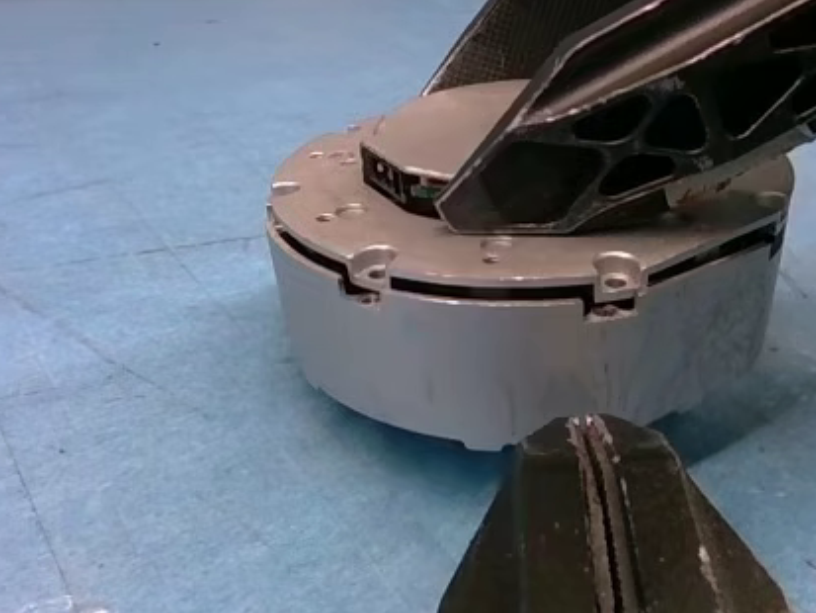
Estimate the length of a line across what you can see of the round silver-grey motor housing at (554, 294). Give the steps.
True span ≈ 8.3 cm
Endpoints: (272, 266), (768, 316)
Span in the image = √((768 - 272)² + (316 - 266)²) = 499 px
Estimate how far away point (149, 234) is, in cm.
19.7
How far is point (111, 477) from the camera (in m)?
0.13
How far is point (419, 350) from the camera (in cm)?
11.5
